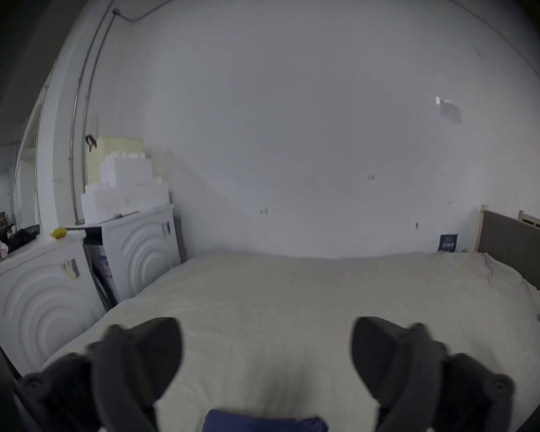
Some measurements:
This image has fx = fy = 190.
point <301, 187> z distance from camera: 1092 millimetres
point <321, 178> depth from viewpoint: 1059 millimetres
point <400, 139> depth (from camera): 909 millimetres
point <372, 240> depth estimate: 1030 millimetres
